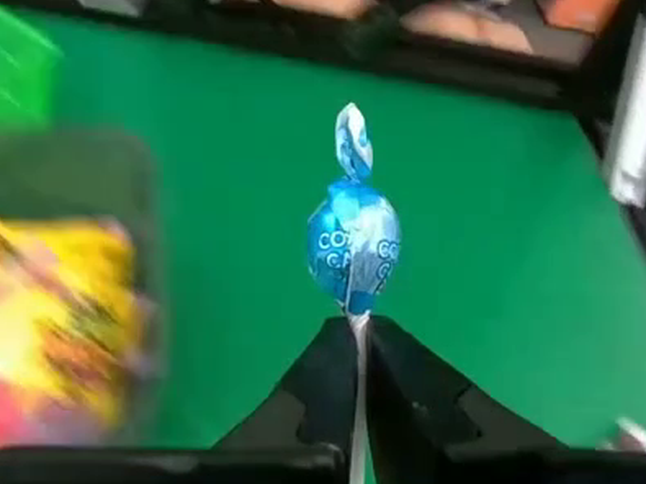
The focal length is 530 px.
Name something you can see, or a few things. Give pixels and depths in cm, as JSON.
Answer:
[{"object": "blue lollipop", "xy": [354, 242], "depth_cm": 10.0}]

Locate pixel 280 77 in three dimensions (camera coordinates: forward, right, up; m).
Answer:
(0.434, -0.036, 0.134)

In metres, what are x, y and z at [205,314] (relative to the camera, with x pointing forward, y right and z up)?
(0.271, -0.061, -0.038)

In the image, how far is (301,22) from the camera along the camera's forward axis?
47.4 centimetres

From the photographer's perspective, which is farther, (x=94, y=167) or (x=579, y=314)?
(x=579, y=314)

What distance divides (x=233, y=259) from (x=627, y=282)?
0.835 feet

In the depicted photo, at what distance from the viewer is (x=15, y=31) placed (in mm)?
315

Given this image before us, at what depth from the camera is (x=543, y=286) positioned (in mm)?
336

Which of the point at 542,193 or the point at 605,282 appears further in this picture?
the point at 542,193

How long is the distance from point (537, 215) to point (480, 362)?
0.466 ft

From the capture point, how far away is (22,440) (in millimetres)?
173

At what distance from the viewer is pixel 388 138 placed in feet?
1.343

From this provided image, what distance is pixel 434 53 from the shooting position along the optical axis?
0.495m

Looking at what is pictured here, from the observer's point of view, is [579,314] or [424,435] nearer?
[424,435]

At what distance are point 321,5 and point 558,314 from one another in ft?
1.229

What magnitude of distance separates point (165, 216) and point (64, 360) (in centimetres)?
13.6

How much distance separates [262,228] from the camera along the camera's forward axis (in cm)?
32.0

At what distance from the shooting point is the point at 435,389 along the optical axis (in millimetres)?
73
